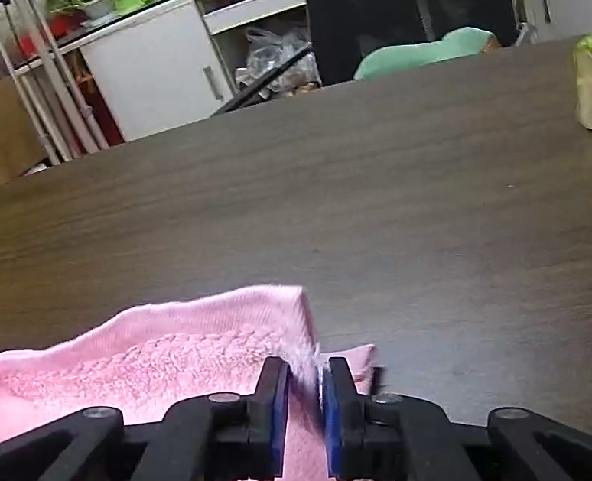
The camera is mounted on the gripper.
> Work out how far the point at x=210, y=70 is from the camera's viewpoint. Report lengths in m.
1.557
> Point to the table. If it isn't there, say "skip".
x=480, y=235
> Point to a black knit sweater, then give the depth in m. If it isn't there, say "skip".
skip
